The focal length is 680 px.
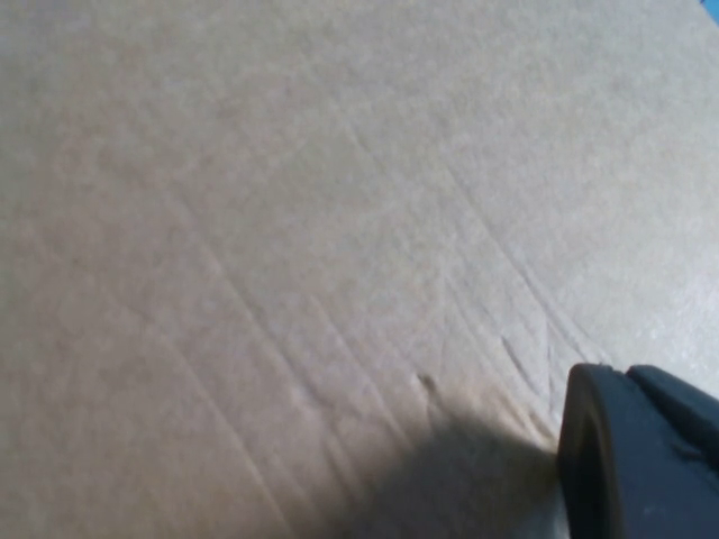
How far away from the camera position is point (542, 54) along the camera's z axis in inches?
6.91

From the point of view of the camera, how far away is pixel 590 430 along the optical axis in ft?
0.33

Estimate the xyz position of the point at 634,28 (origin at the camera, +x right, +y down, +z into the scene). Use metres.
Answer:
(0.084, -0.075, 0.205)

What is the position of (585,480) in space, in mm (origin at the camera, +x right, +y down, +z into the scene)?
(35, 30, 102)

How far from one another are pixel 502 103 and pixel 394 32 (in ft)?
0.10

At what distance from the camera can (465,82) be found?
15.5cm

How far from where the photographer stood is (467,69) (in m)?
0.16

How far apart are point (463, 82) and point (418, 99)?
0.051 feet

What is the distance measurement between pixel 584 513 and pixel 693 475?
24 mm

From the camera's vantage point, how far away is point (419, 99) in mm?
145

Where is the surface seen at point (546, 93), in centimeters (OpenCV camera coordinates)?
(4.8, -4.5, 16.8)

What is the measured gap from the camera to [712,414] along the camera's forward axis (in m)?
0.09

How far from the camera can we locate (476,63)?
6.29 inches

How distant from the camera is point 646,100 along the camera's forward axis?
187mm

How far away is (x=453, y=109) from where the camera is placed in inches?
5.87
